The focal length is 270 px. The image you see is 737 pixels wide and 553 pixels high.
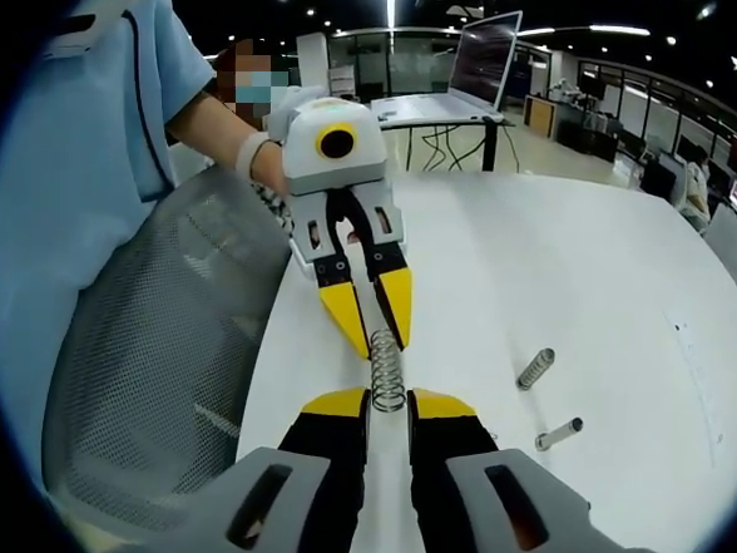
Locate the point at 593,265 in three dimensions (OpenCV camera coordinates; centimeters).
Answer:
(34.2, -1.7, 29.8)

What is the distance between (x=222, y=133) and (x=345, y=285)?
24.0 cm

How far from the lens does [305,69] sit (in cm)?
425.4

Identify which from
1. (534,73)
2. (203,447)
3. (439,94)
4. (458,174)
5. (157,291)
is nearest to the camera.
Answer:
(203,447)

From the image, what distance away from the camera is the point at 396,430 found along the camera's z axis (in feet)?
0.637

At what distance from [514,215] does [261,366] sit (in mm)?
447

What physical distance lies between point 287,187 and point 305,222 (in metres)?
0.032

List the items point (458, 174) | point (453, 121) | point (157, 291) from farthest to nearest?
1. point (458, 174)
2. point (453, 121)
3. point (157, 291)

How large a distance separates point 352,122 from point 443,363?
0.708ft

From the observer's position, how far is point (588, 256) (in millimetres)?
313

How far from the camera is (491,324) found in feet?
0.848

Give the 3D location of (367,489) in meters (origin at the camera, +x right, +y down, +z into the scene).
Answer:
(-0.003, 0.166, 0.158)

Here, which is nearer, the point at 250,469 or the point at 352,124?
the point at 250,469

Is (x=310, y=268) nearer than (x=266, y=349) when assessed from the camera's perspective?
Yes

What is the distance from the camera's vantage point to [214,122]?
233 millimetres

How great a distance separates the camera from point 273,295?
1.162ft

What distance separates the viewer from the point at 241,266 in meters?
0.329

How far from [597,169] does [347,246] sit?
4104 mm

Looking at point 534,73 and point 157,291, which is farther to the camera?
point 534,73

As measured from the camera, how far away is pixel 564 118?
286.9 centimetres

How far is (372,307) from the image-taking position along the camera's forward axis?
0.963ft

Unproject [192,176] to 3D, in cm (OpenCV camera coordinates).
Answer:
(-22.7, -12.7, 26.7)

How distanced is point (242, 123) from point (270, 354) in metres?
0.261
